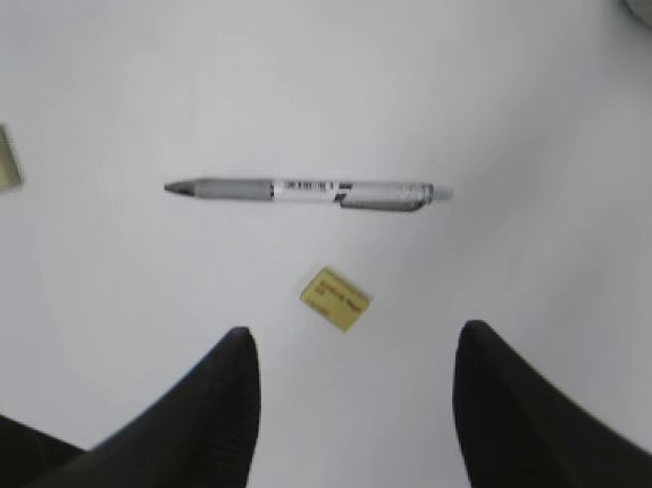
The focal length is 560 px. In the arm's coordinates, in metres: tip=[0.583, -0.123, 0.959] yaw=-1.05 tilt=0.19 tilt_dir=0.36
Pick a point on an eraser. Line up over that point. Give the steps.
Eraser: at (337, 300)
Going straight down, the gripper lands at: (343, 217)
Gap right in the image ≈ -0.004 m
Gap up in the image ≈ -0.043 m
Image right, in the arm's axes = (cos(yaw), sin(yaw)) = (cos(-1.05), sin(-1.05)) = (0.498, -0.867)
Image up, in the arm's axes = (-sin(yaw), cos(yaw)) = (0.867, 0.498)
Move = gap right × image right + gap up × image up = -0.004 × (0.498, -0.867) + (-0.043) × (0.867, 0.498) = (-0.039, -0.018) m
Goal = tip + move = (0.583, -0.123) + (-0.039, -0.018) = (0.544, -0.141) m
Length of the move = √((-0.039)² + (-0.018)²) = 0.043 m
Already lined up (within 0.02 m)? 0.043 ≥ 0.02, so no
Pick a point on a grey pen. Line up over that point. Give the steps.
Grey pen: at (308, 191)
Going straight down, the gripper lands at: (343, 217)
Gap right in the image ≈ -0.017 m
Gap up in the image ≈ 0.016 m
Image right, in the arm's axes = (cos(yaw), sin(yaw)) = (cos(-1.05), sin(-1.05)) = (0.498, -0.867)
Image up, in the arm's axes = (-sin(yaw), cos(yaw)) = (0.867, 0.498)
Move = gap right × image right + gap up × image up = -0.017 × (0.498, -0.867) + 0.016 × (0.867, 0.498) = (0.005, 0.023) m
Goal = tip + move = (0.583, -0.123) + (0.005, 0.023) = (0.588, -0.100) m
Length of the move = √(0.005² + 0.023²) = 0.024 m
Already lined up (within 0.02 m)? 0.024 ≥ 0.02, so no
